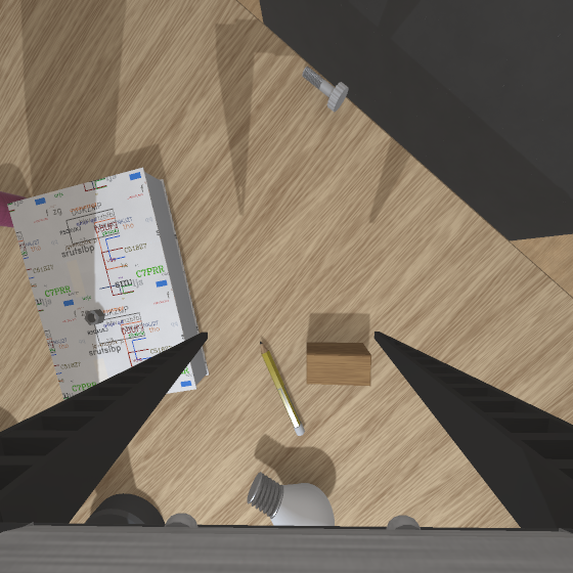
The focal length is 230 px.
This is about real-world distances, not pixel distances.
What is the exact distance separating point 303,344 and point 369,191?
0.516ft

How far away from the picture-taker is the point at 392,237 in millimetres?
217

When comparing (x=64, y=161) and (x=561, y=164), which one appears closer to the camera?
(x=64, y=161)

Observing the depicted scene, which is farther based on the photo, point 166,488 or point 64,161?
point 166,488

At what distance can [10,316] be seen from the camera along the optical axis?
0.261 metres

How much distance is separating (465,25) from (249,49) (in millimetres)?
427

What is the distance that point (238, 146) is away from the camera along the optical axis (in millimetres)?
221

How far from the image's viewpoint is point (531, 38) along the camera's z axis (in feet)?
1.126

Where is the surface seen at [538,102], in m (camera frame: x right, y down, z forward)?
(0.427, -0.311, 0.398)

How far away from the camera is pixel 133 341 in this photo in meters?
0.219

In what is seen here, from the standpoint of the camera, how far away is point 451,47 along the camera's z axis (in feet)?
1.388

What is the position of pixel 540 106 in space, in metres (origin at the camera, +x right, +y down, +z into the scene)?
(0.434, -0.306, 0.400)

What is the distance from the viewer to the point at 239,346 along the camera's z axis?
240 mm

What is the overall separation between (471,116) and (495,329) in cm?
52.8

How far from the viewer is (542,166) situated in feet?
1.559

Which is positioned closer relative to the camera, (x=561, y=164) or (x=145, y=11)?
(x=145, y=11)

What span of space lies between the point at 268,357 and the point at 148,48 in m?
0.313
